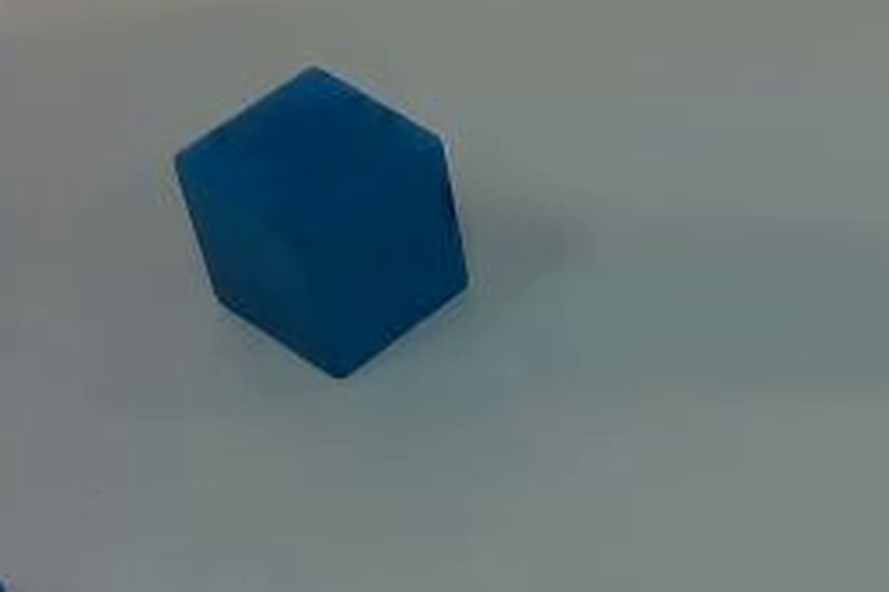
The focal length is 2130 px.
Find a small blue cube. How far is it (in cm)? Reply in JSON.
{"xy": [320, 204], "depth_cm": 52.8}
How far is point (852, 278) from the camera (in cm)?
57.8
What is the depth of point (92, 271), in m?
0.59
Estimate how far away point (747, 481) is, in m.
0.53
